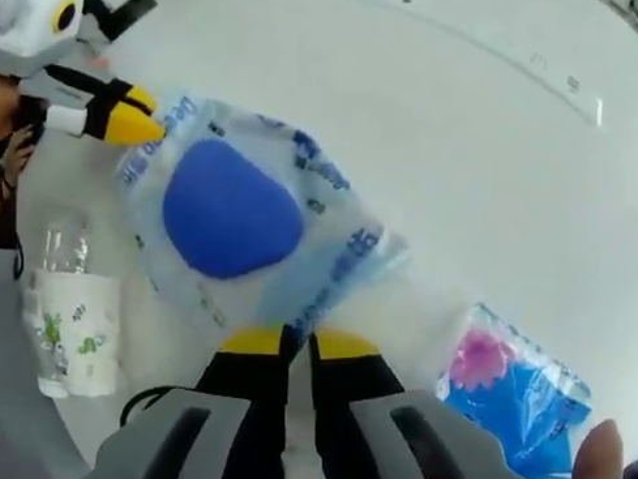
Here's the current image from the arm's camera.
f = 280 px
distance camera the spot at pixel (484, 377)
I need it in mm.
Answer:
105 millimeters
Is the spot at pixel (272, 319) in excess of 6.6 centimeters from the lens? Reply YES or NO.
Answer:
YES
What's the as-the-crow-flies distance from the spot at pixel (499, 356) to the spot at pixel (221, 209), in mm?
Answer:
174 millimeters
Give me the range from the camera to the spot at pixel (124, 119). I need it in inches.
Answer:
5.8 inches
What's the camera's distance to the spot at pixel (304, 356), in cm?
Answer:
14.0 centimeters
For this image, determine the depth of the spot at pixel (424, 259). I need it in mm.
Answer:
144 millimeters
